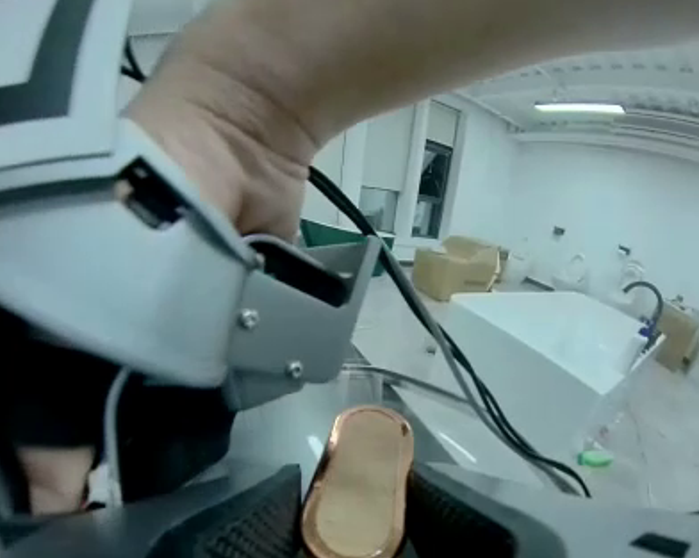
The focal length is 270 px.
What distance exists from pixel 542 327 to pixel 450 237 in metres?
2.288

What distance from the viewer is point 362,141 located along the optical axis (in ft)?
11.129

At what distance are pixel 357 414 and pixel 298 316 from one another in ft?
0.166

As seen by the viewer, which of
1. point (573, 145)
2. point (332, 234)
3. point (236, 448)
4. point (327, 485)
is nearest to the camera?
point (327, 485)

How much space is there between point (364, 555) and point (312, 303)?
0.084 m

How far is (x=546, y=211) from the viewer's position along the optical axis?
3.936 m

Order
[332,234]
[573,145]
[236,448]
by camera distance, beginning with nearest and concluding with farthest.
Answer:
[236,448]
[332,234]
[573,145]

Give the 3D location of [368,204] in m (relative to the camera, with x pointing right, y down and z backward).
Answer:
(0.260, -1.064, -3.831)

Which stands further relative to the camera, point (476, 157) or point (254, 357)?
point (476, 157)

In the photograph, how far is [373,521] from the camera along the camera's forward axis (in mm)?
59

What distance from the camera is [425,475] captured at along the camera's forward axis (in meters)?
0.057

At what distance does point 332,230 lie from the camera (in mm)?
2840

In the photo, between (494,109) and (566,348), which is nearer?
(566,348)

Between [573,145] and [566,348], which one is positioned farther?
[573,145]

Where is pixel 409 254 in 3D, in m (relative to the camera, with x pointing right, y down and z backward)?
(0.888, -0.387, -4.019)

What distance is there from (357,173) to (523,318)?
2.988 meters

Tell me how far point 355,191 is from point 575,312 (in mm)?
2928

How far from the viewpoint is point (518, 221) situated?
441.5 centimetres

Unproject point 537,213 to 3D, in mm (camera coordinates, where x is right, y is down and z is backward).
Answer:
(3151, -1237, -4073)

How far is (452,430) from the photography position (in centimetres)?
18.3

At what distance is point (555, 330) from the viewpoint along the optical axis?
0.903 meters

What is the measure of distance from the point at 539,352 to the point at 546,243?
4254mm

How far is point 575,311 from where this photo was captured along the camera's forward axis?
118.9 centimetres
